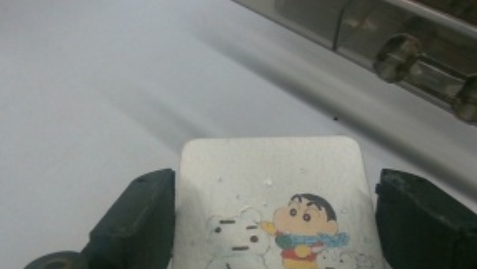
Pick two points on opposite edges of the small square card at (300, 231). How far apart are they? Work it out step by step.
Physical size ≈ 4.8 cm
Opposite edges: (176, 234), (376, 230)
Apparent size = √((376 − 176)² + (234 − 230)²) = 200 px
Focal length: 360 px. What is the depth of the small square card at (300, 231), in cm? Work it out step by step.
Depth = focal length × physical size ÷ apparent size = 360 × 4.8 ÷ 200 = 8.6 cm
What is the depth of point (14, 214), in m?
0.17
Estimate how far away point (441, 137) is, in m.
0.19
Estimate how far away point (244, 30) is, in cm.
23.6
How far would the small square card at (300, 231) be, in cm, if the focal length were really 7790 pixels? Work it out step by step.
Depth = focal length × physical size ÷ apparent size = 7790 × 4.8 ÷ 200 = 187.0 cm
